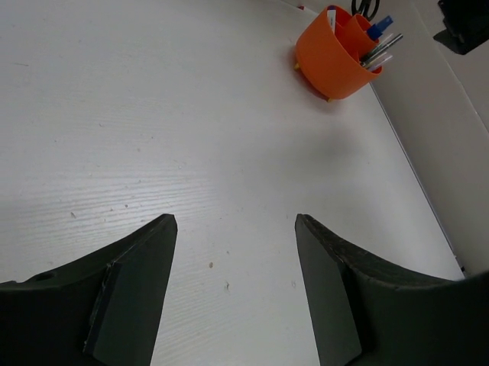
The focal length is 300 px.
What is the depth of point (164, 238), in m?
0.13
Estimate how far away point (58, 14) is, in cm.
30.6
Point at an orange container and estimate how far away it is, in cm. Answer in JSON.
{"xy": [331, 68], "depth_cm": 49.0}
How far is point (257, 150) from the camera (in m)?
0.40
